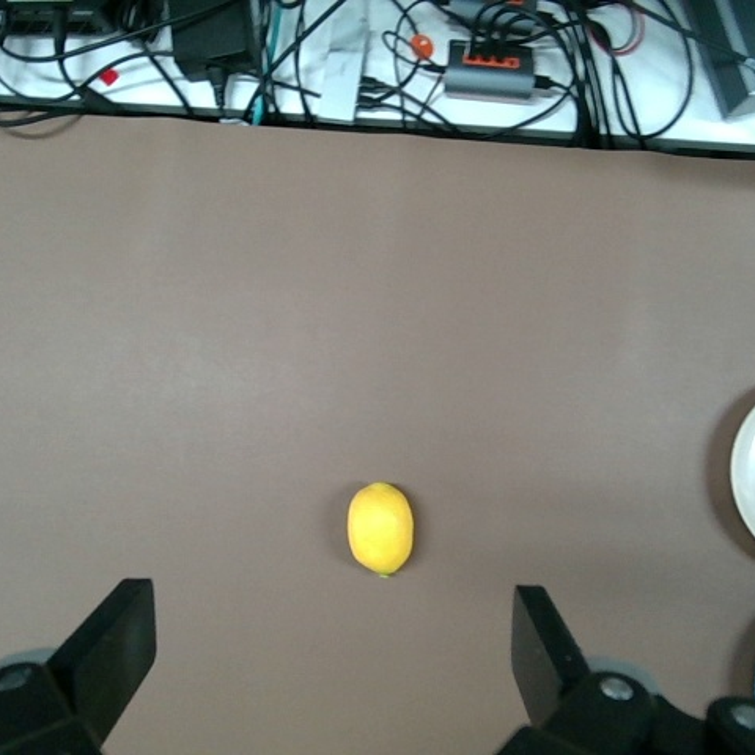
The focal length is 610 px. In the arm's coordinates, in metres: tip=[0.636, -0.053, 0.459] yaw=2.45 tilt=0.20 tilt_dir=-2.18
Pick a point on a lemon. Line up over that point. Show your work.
Lemon: pixel (381, 526)
Where the gripper would land: (372, 499)
Error right in the picture ≈ 0.008 m
Error up in the picture ≈ -0.023 m
Picture right, in the arm's axes = (cos(yaw), sin(yaw)) = (cos(2.45), sin(2.45)) = (-0.770, 0.638)
Picture up, in the arm's axes = (-sin(yaw), cos(yaw)) = (-0.638, -0.770)
Move = error right × picture right + error up × picture up = 0.008 × (-0.770, 0.638) + (-0.023) × (-0.638, -0.770) = (0.009, 0.023) m
New position = tip + move = (0.636, -0.053) + (0.009, 0.023) = (0.645, -0.030) m
Distance to move = √(0.009² + 0.023²) = 0.025 m
Lined up before moving (within 0.02 m)? 0.025 ≥ 0.02, so no
